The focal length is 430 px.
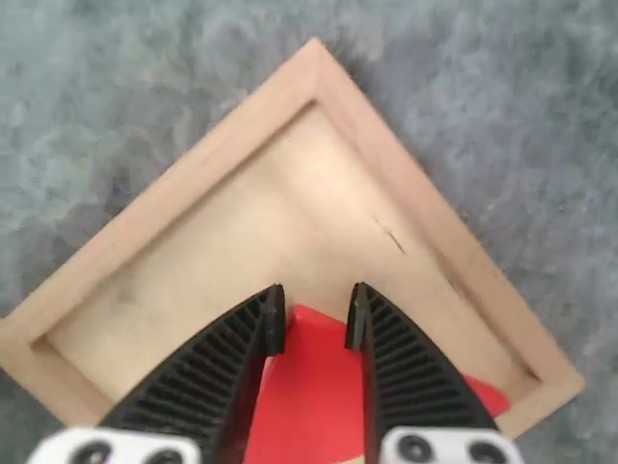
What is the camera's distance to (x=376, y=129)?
109 millimetres

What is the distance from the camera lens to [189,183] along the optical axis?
11.0 cm

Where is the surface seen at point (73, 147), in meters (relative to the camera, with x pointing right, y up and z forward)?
(-0.064, 0.022, 0.115)

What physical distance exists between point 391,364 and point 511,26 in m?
0.089

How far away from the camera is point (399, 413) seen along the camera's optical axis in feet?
0.270

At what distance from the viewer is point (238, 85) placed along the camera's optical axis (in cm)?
11.3

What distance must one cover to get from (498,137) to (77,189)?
4.49 inches

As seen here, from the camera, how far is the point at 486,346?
0.127 meters

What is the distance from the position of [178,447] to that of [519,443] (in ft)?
0.377

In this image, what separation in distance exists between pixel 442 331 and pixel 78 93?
117mm

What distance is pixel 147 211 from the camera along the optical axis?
4.37 inches

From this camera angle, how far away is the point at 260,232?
0.119m

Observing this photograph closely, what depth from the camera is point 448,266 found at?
0.120 meters

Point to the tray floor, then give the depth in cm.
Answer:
(290, 222), 11.8 cm

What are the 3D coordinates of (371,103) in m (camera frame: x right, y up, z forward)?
(0.014, 0.034, 0.115)
